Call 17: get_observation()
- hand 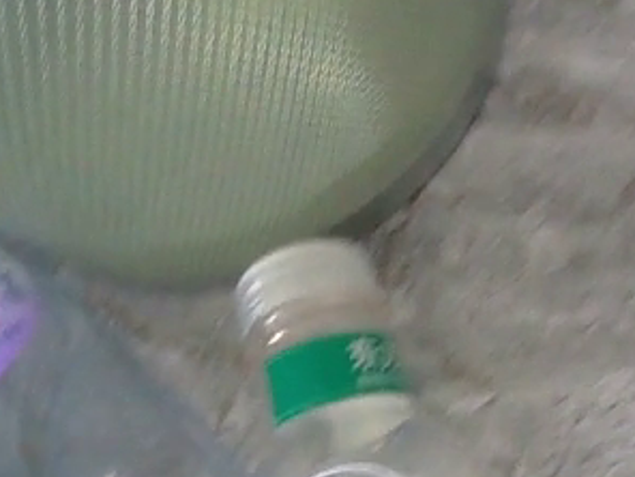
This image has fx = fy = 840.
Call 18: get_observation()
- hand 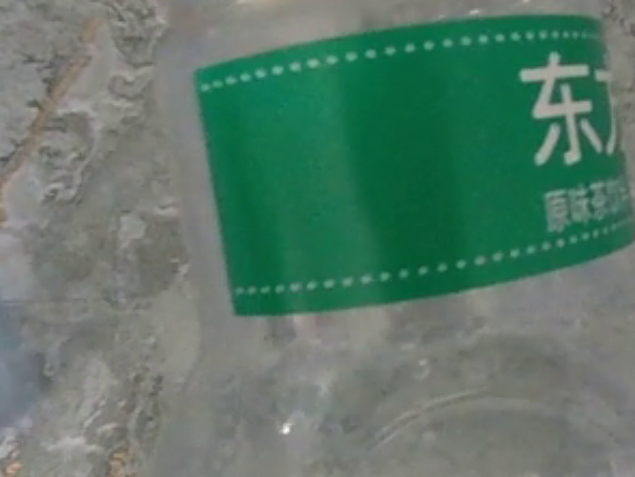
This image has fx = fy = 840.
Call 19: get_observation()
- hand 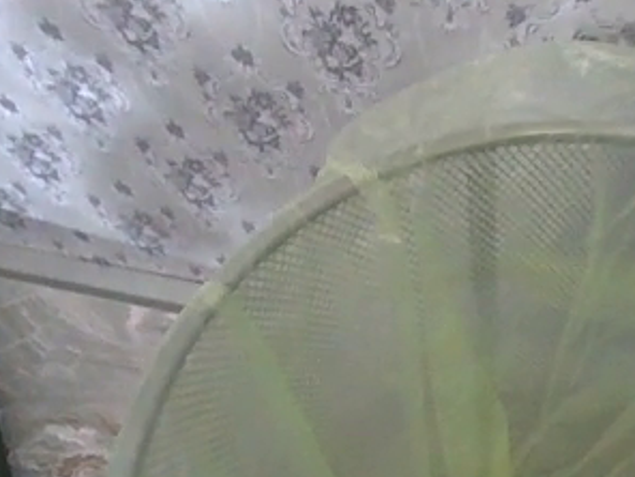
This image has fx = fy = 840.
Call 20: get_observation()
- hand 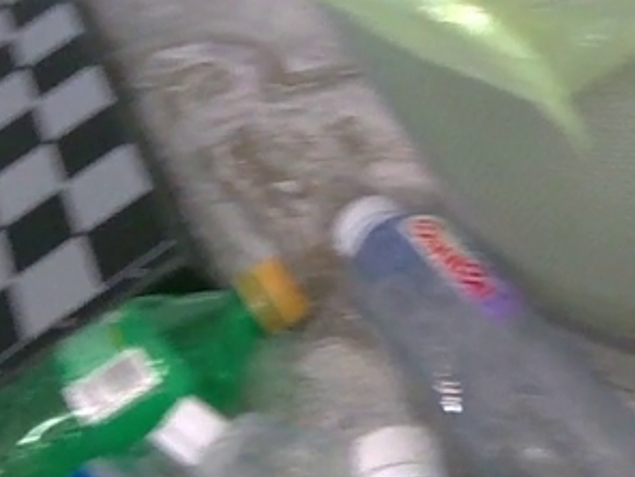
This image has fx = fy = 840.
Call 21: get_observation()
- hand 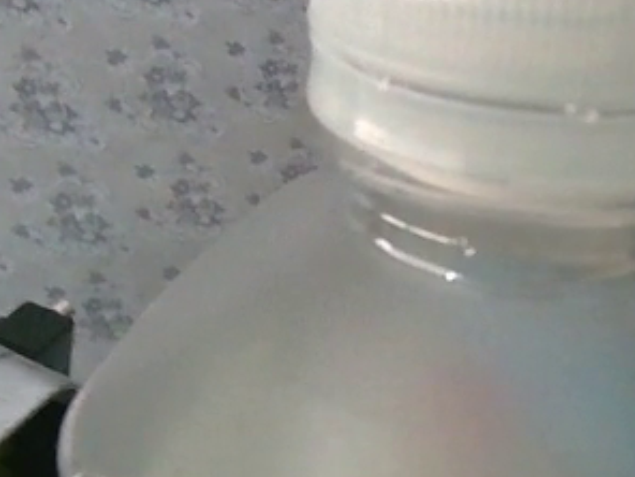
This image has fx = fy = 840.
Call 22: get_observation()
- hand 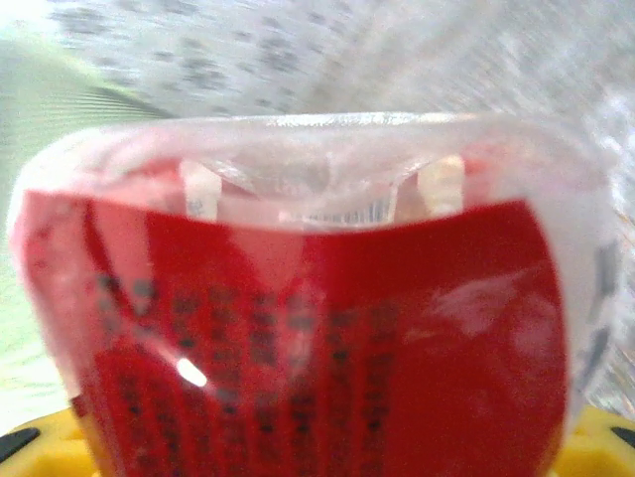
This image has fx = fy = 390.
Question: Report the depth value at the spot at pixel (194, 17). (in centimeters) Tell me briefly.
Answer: Estimated at 38.2cm.

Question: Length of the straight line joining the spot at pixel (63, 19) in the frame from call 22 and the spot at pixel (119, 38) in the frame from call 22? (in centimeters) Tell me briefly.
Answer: Estimated: 4.4cm.

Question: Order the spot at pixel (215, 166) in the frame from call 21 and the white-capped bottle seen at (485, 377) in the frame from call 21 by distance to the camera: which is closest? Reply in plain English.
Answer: Should be the white-capped bottle seen at (485, 377) in the frame from call 21.

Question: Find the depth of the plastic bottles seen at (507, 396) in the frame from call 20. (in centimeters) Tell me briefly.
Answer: 27.5cm, roughly.

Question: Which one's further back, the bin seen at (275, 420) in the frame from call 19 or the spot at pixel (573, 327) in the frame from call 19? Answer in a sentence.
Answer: The spot at pixel (573, 327) in the frame from call 19 is the farther one.

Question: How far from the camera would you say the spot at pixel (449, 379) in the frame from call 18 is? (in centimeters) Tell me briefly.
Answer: Estimated at 8.1cm.

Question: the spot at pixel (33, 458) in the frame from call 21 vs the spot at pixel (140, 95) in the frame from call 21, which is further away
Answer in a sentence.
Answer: The spot at pixel (140, 95) in the frame from call 21 is farther.

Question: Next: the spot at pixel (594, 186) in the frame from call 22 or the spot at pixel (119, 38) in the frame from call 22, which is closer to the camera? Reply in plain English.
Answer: Should be the spot at pixel (594, 186) in the frame from call 22.

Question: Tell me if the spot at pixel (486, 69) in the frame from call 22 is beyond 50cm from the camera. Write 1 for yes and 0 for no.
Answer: 0

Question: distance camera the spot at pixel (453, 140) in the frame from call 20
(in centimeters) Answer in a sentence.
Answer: That's 23.2cm.

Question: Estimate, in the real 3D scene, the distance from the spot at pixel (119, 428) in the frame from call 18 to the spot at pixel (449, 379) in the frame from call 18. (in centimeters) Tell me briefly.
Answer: Looks like 5.4cm.

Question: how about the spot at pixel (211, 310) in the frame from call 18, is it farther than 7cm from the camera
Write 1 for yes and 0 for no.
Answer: 1

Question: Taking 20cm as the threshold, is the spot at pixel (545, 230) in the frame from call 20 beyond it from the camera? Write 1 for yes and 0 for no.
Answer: 1

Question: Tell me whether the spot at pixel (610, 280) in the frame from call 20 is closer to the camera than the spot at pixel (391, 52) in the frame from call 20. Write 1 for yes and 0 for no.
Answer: 0

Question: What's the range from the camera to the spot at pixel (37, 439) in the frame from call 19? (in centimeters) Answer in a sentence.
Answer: The camera is 57.1cm from the spot at pixel (37, 439) in the frame from call 19.

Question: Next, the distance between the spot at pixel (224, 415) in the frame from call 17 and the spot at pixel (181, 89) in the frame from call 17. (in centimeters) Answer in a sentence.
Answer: I'd say 12.9cm.

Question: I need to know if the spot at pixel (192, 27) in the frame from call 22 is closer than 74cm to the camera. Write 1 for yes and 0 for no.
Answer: 1

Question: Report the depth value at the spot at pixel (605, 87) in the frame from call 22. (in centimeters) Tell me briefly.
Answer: 24.5cm, roughly.

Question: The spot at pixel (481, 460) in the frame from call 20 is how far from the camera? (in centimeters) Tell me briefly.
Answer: Somewhere near 28.3cm.

